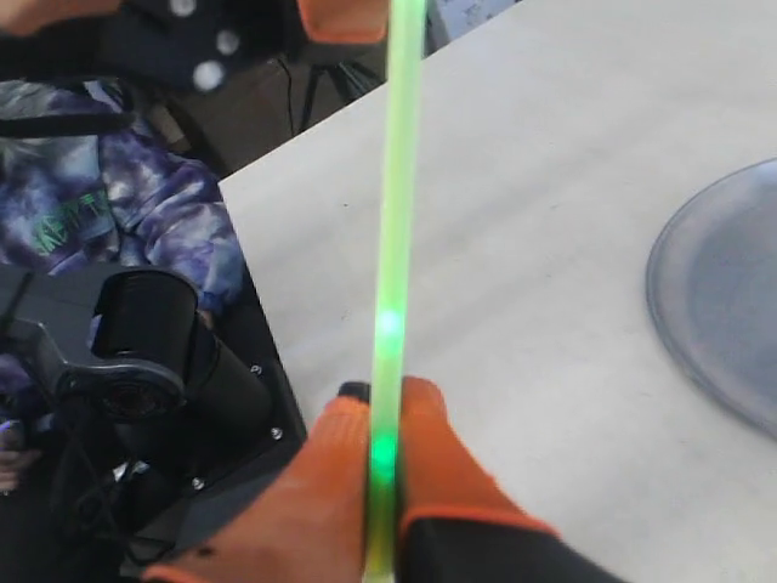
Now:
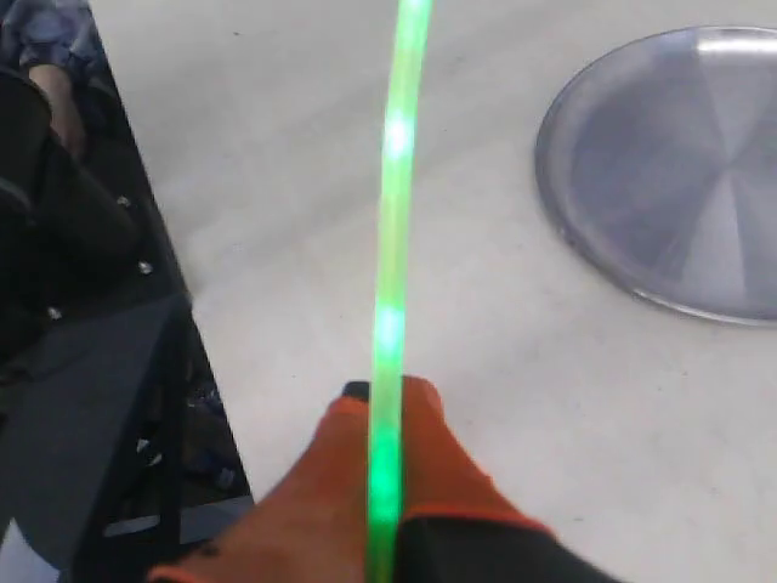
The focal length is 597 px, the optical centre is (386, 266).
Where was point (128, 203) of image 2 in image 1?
[259, 370]
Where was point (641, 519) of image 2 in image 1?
out of view
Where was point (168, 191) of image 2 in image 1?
[292, 354]
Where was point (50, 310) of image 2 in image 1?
[194, 481]
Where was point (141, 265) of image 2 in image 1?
[273, 431]
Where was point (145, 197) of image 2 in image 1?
[273, 361]
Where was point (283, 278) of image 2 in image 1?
hidden
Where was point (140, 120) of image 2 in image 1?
[266, 290]
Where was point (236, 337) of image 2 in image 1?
hidden
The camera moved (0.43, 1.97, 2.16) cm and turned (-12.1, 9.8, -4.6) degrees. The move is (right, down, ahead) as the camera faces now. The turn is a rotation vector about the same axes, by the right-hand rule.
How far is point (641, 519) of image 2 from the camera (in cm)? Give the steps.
Same point in image 1: out of view, so can't triangulate
Depth by eye ≈ 32.3 cm
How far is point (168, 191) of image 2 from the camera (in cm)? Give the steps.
Same point in image 1: (292, 354)
Lens distortion: small
With the camera's turn undone = (292, 354) rotated by (12.1, -9.8, 4.6) degrees = (182, 216)
Parallax in y = 216 - 191 = 25 px
Pixels from centre = 216 - 266 = -50 px
Depth = (focal length * move down - pixels from centre * move ahead) / parallax = (597 * 1.97 - (-50) * 2.16) / 25 = (1176.09 - (-108)) / 25 = 1284.09 / 25 = 51.4 cm
